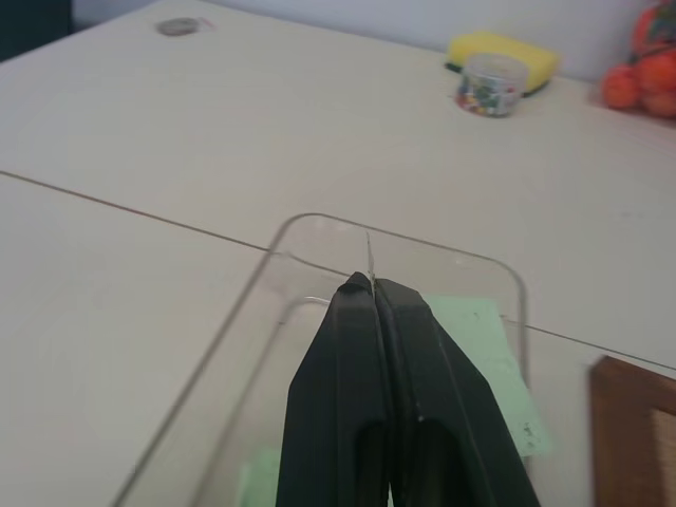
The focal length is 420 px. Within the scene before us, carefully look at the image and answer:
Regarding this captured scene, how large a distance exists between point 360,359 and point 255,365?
149 millimetres

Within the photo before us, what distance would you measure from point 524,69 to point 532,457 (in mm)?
375

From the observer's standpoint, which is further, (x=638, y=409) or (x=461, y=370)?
(x=638, y=409)

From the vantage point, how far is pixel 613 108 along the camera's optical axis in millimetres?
442

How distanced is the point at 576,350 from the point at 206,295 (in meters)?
0.20

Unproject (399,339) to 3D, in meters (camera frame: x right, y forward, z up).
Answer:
(0.011, 0.069, -0.014)

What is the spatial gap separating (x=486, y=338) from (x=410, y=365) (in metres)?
0.16

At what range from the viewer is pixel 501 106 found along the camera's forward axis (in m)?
0.40

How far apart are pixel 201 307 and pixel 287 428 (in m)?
0.18

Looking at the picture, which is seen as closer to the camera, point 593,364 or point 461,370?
point 461,370

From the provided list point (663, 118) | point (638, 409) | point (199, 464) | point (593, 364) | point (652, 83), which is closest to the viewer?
point (199, 464)

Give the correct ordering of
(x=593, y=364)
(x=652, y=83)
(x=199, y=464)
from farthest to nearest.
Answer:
(x=652, y=83), (x=593, y=364), (x=199, y=464)

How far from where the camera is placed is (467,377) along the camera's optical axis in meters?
0.07

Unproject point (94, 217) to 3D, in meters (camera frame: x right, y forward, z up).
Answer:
(-0.158, 0.268, 0.026)

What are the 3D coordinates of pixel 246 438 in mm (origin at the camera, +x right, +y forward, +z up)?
(-38, 176, -78)

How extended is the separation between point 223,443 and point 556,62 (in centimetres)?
51.7

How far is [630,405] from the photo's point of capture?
0.618 ft

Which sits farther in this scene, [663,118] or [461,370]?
[663,118]

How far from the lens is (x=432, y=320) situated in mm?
75

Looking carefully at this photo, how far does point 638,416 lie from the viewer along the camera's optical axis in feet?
0.61

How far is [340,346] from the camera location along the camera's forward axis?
68mm

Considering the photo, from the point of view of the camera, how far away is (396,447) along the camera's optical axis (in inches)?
2.40

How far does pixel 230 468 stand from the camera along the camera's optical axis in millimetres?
167
